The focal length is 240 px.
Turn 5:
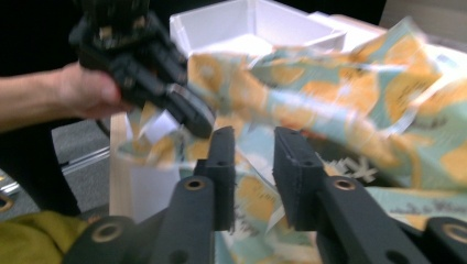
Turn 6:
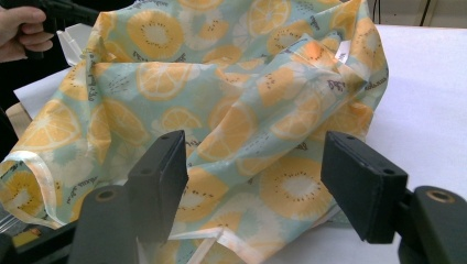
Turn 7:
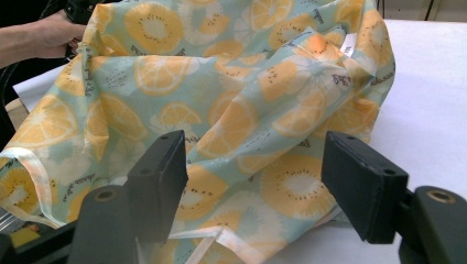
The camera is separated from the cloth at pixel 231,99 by 6 inches.
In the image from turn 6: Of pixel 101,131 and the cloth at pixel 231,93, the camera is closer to the cloth at pixel 231,93.
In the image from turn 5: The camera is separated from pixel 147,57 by 8 inches.
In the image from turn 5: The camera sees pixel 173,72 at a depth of 7 inches.
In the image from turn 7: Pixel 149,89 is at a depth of 7 inches.
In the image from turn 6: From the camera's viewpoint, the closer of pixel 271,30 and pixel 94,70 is pixel 94,70.
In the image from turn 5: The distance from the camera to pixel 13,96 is 9 inches.
